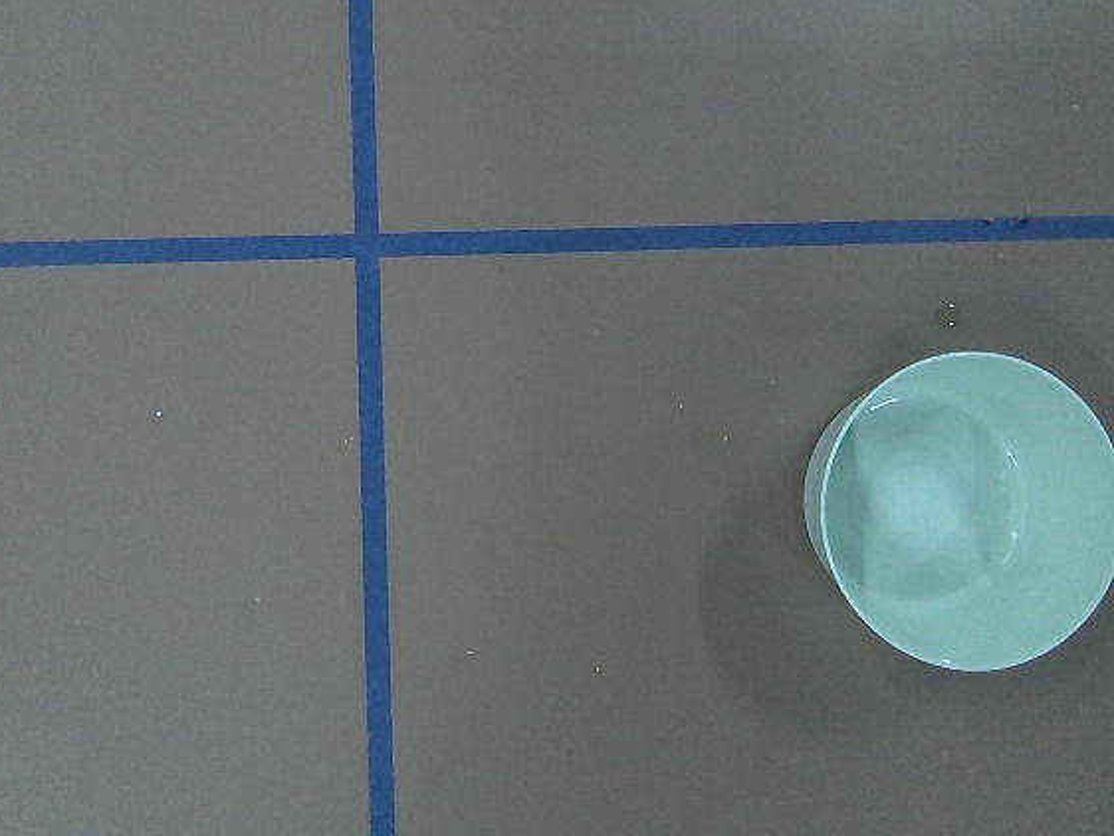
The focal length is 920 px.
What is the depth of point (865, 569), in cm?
39.0
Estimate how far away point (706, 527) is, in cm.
39.0
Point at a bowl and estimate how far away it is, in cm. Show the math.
Position in the image: (962, 480)
Edge pixels: (959, 353), (959, 668)
Span in pixels = 668 − 353 = 315 px
Physical span ≈ 12.2 cm
Distance from the camera = focal length × physical span / span in pixels = 920 × 12.2 / 315 = 35.6 cm
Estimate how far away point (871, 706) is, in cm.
39.4
